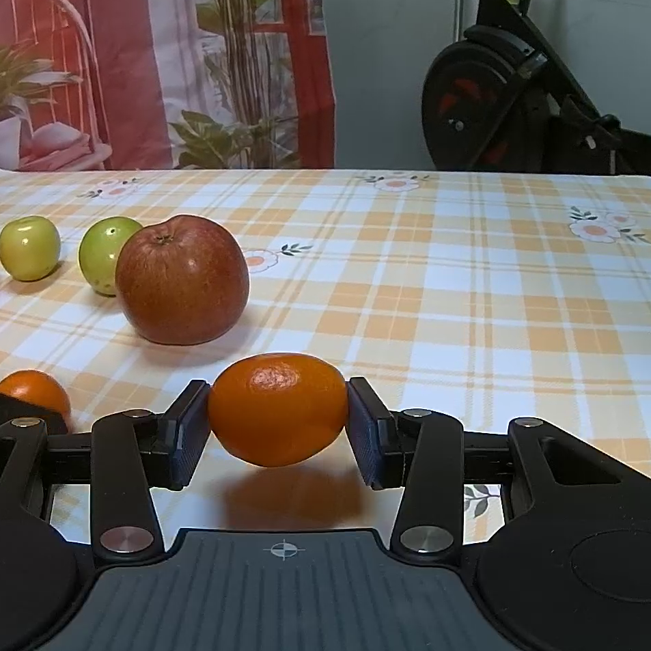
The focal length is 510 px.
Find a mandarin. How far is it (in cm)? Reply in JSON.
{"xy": [276, 408], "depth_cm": 12.6}
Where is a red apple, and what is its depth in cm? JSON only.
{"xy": [182, 272], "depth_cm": 22.6}
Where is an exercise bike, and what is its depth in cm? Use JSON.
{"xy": [504, 106], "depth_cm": 111.1}
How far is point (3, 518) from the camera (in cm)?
5.5
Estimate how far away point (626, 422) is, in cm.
16.4
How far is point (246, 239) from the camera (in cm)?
35.4
